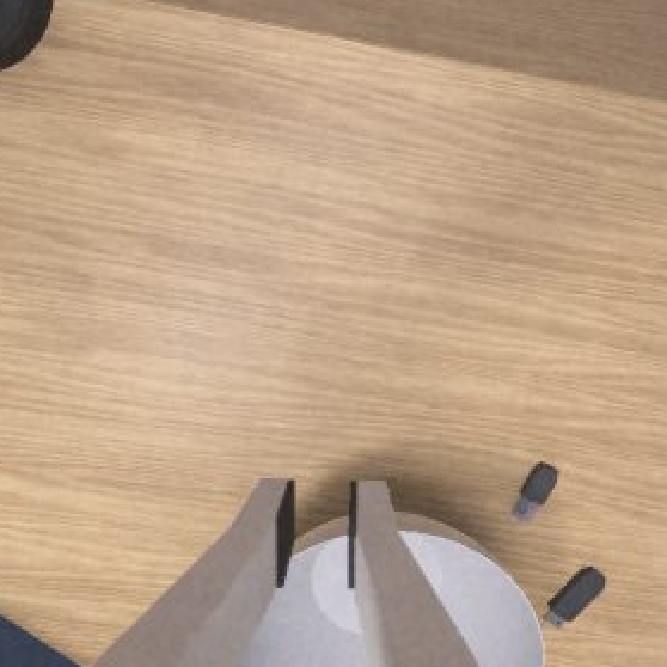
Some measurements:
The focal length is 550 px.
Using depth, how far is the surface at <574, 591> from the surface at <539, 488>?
87 mm.
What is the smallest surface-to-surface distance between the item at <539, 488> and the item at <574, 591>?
59 mm.
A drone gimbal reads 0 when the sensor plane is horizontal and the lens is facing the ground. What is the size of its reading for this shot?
12°.
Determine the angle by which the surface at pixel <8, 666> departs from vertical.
0°.
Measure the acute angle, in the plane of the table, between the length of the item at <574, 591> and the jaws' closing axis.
54°.
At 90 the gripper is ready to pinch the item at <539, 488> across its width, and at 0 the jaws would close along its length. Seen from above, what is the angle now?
66°.
